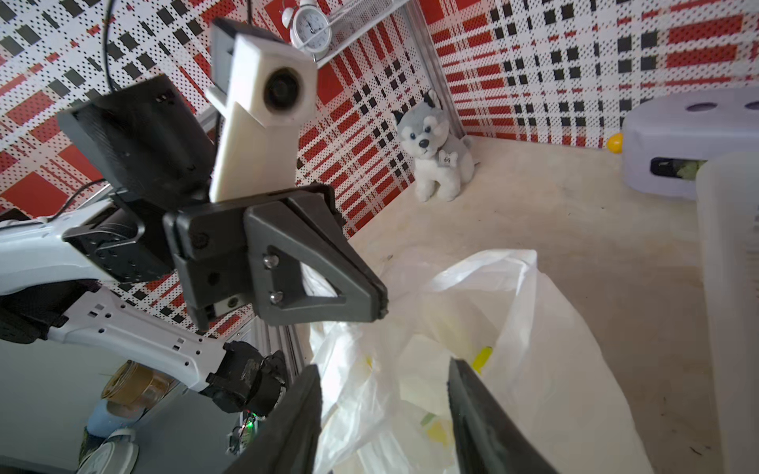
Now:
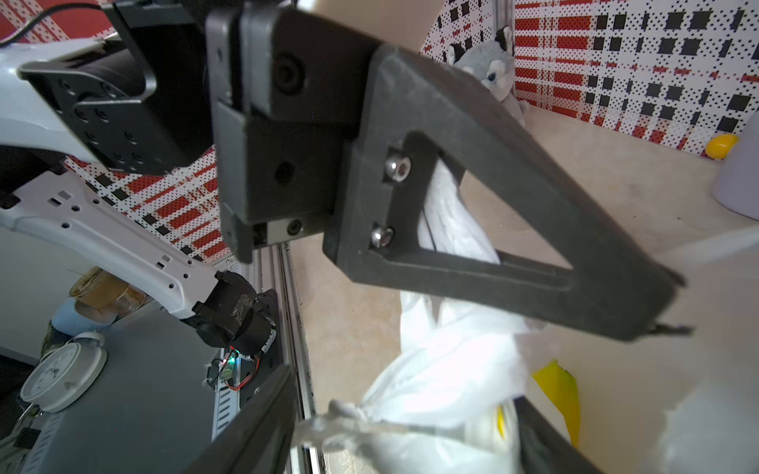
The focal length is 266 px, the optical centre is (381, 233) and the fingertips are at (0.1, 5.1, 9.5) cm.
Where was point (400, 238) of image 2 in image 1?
[292, 294]
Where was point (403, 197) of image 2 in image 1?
[284, 273]
